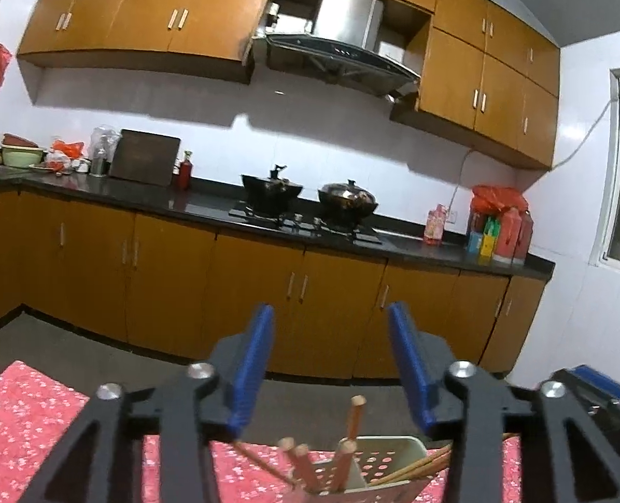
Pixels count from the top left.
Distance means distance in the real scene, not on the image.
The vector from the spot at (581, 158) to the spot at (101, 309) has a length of 2.9 m.
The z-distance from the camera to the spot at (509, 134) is 1.6 m.
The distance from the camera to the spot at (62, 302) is 1.3 m.
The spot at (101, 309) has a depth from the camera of 1.3 m.
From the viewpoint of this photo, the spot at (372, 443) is 0.3 m away.
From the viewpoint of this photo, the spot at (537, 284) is 1.6 m away.
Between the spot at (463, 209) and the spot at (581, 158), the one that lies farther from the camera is the spot at (463, 209).
